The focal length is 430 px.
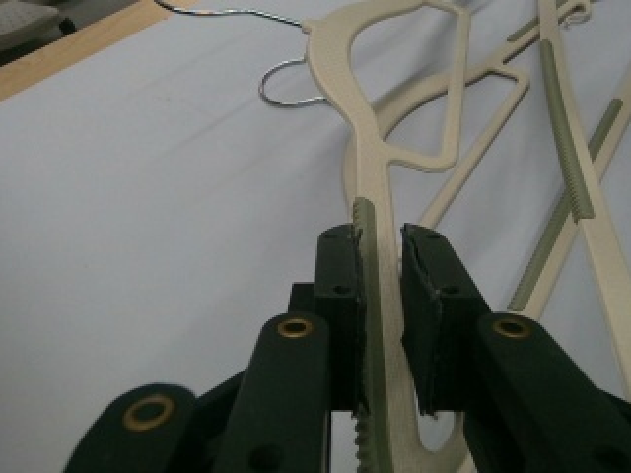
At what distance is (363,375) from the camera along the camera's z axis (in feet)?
0.28

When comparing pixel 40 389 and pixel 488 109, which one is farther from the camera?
pixel 488 109

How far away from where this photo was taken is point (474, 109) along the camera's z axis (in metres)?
0.24

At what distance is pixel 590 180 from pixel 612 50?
4.55 inches

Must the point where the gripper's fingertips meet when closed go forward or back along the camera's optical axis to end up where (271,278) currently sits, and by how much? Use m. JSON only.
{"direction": "forward", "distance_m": 0.087}

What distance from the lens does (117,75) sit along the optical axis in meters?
0.31

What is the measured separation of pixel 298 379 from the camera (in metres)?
0.06

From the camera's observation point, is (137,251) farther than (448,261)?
Yes

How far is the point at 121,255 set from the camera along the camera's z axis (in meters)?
0.22

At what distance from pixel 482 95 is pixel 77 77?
0.929 feet

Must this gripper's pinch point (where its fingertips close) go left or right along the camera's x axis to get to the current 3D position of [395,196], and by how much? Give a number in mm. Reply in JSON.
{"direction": "right", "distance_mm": 26}

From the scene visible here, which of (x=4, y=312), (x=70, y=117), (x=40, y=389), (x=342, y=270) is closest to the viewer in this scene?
(x=342, y=270)

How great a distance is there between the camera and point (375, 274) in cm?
9.8

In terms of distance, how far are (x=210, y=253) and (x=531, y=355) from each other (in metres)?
0.17

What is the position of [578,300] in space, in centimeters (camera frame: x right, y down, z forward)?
(10.9, 2.7, 17.2)

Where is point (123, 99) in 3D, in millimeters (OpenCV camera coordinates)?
(-130, -93, 297)

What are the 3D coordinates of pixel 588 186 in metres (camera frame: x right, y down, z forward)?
(0.131, -0.024, 0.198)

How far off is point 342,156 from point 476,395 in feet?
0.58

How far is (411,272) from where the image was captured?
0.295ft

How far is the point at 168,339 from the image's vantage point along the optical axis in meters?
0.19

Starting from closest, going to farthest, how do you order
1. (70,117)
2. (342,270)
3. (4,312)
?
(342,270) → (4,312) → (70,117)

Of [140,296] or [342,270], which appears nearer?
[342,270]

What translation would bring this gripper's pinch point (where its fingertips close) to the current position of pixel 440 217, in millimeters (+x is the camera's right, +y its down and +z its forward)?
(46, -16, 91)

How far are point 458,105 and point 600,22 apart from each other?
0.13 metres

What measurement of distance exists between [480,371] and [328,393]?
0.03m

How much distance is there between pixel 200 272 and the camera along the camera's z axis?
20.8 centimetres

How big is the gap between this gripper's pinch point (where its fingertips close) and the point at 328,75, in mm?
80
